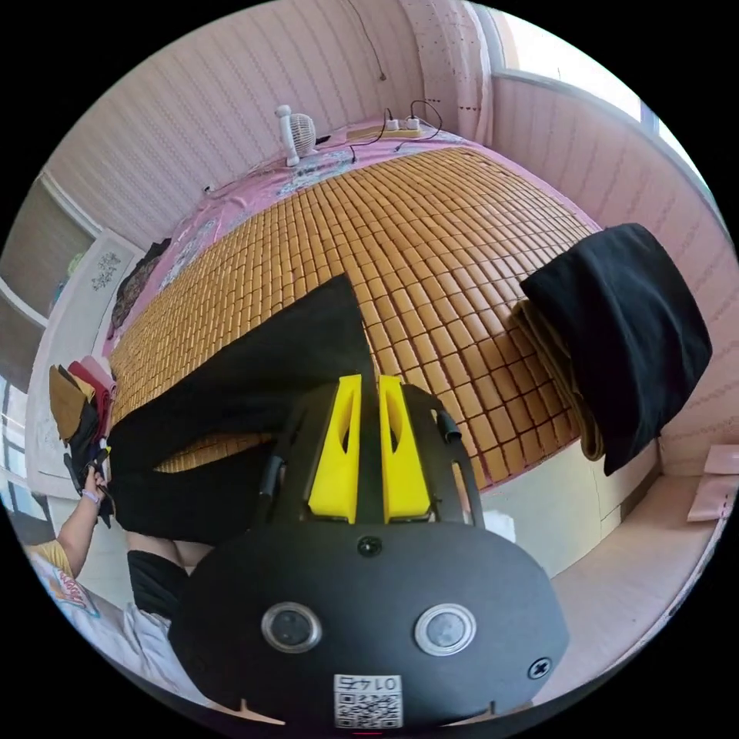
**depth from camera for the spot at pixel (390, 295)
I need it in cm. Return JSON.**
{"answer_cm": 26.7}

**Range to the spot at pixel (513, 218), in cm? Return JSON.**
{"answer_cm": 27.0}

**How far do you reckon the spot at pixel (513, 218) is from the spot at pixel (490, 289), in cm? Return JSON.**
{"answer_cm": 20.0}

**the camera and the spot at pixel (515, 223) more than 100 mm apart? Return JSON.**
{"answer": true}

